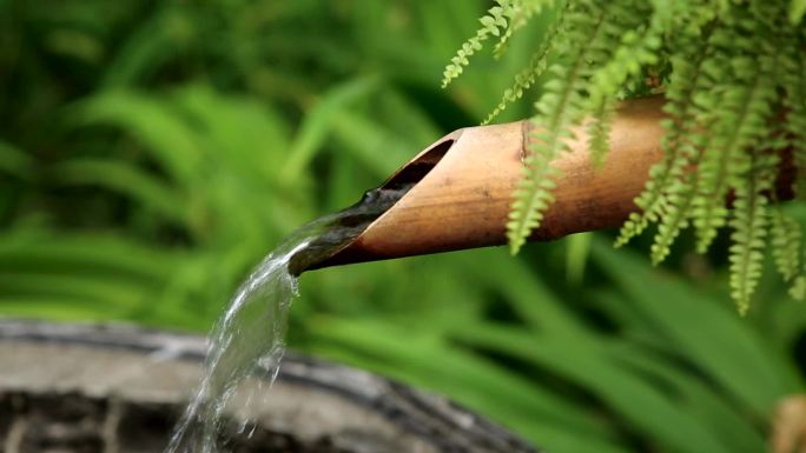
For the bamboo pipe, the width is 0.08 m.
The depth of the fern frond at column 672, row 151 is 1.20 m.
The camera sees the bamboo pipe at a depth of 1.21 m.
